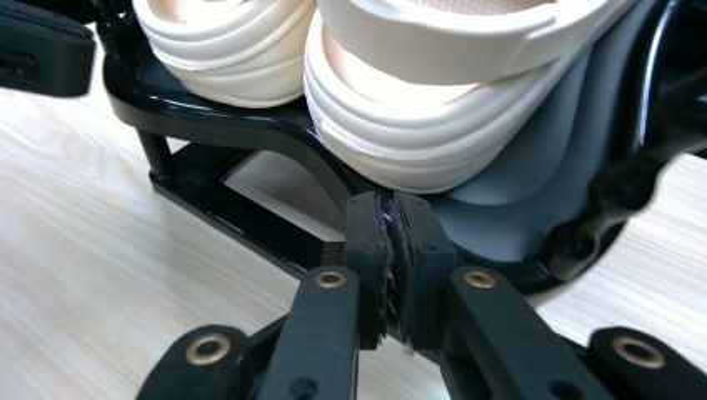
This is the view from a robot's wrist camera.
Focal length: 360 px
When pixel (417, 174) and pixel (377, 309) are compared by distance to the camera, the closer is pixel (377, 309).
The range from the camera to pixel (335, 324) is 59 mm.
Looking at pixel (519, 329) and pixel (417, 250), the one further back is pixel (417, 250).
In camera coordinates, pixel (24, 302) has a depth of 213 mm.
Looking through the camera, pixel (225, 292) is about 230 mm away.
